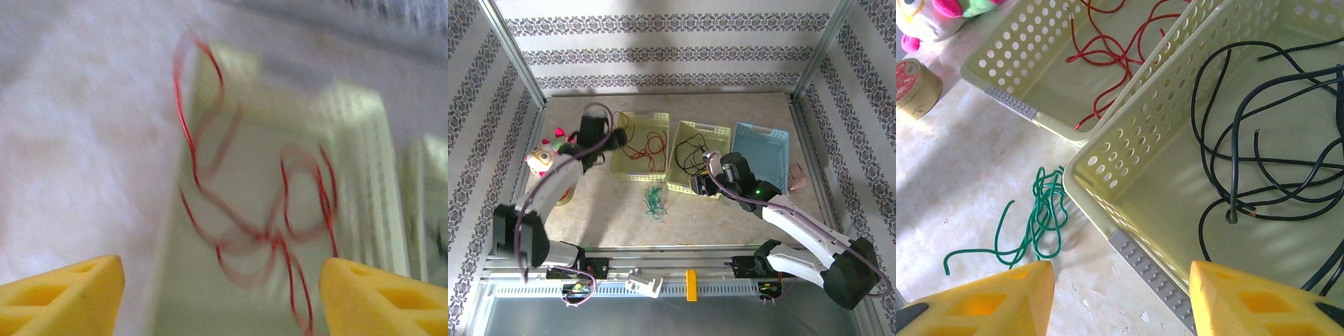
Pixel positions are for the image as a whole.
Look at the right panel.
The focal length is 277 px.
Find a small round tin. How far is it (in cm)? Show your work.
Location: (913, 84)
Edges: (919, 62), (919, 118)
Size in pixels = 118 - 62 = 56 px
Physical size ~ 8.8 cm
Depth = focal length * physical size / size in pixels = 277 * 8.8 / 56 = 43.5 cm
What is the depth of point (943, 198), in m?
0.35
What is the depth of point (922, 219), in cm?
34.5
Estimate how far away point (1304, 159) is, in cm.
23.2
